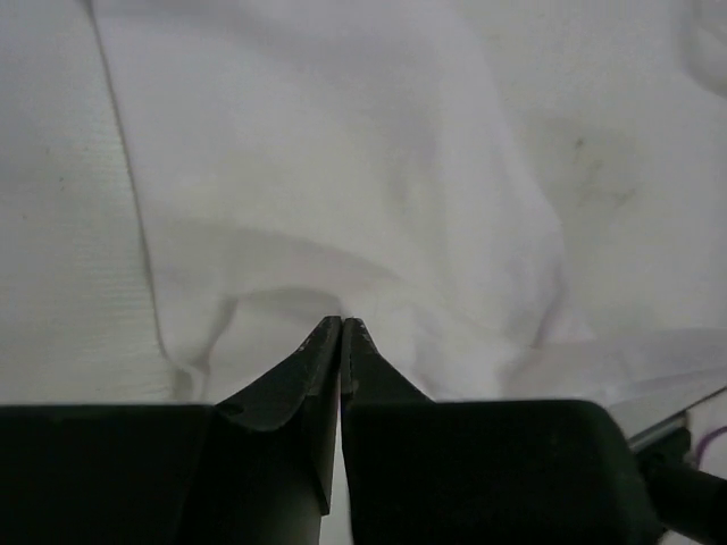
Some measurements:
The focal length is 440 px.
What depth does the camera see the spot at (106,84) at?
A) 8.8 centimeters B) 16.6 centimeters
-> B
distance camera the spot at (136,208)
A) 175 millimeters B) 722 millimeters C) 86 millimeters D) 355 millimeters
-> A
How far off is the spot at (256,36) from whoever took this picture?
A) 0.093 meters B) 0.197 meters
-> B
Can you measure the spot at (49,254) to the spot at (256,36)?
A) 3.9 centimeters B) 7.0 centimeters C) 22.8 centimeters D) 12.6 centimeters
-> D
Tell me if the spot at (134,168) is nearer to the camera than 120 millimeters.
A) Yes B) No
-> B
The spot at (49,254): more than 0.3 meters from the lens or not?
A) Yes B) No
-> B
